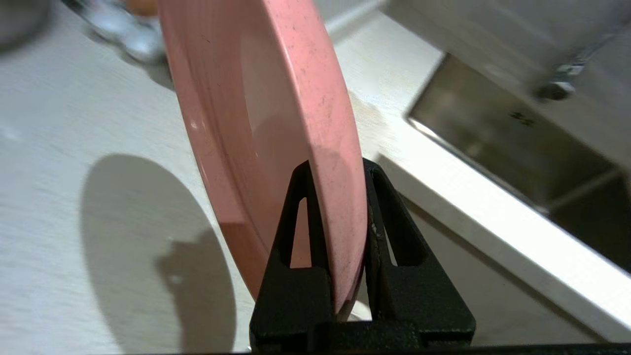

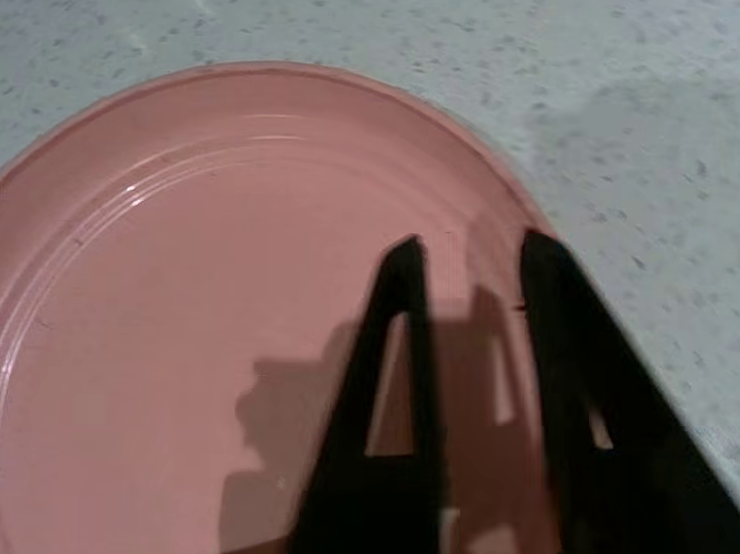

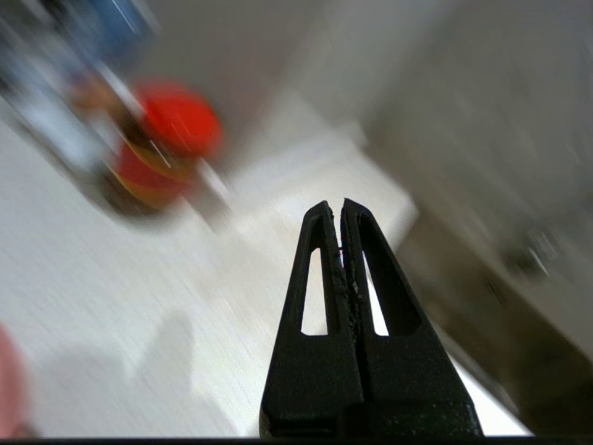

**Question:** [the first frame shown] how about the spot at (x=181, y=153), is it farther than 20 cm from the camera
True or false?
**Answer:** true

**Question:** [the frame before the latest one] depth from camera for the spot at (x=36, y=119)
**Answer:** 26 cm

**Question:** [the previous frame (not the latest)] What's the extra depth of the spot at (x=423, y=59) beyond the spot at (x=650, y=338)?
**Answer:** 4 cm

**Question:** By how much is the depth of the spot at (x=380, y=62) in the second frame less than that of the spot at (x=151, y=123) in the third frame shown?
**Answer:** 10 cm

